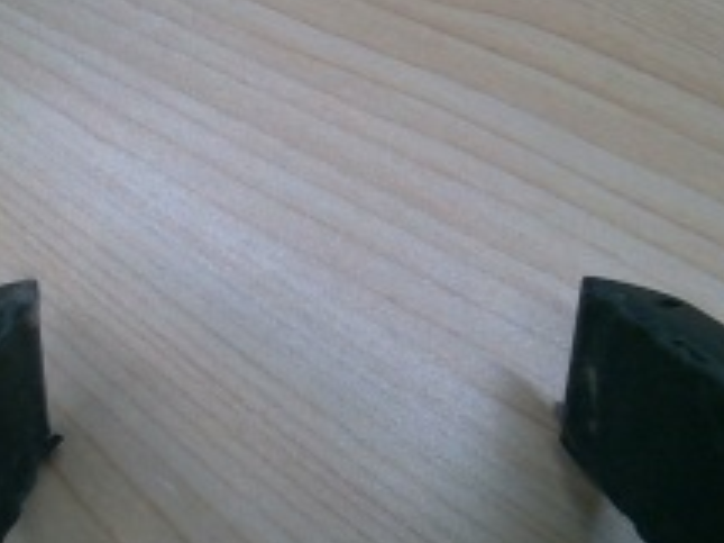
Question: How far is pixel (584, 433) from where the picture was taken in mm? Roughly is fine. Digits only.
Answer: 105

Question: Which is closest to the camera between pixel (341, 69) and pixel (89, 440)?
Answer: pixel (89, 440)

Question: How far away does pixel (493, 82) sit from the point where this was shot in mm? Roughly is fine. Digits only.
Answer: 183

